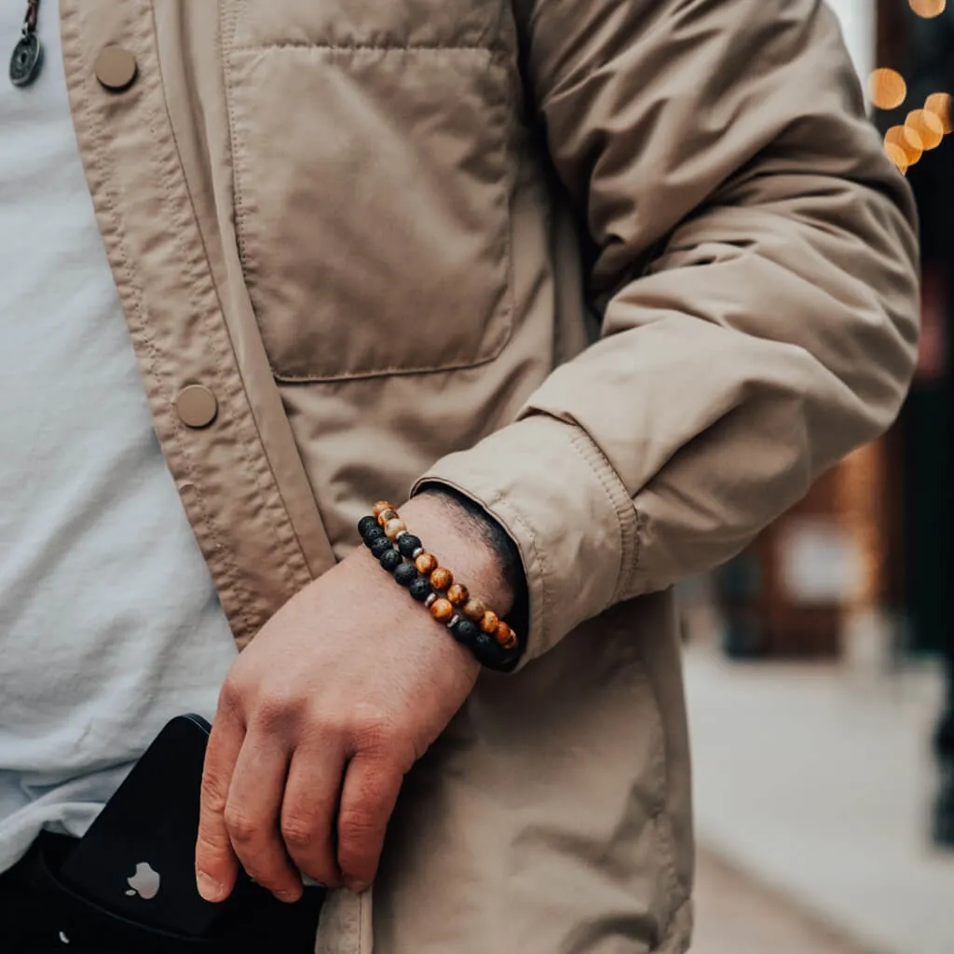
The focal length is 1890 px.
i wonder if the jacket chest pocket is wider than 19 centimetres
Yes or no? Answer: No.
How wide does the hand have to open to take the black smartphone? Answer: 7.6 centimetres.
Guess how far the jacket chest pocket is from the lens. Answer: 71.0 centimetres.
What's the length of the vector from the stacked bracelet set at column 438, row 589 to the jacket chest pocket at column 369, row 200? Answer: 15.9 centimetres.
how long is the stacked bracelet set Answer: 7.0 centimetres.
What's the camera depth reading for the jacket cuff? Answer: 65.6 centimetres.
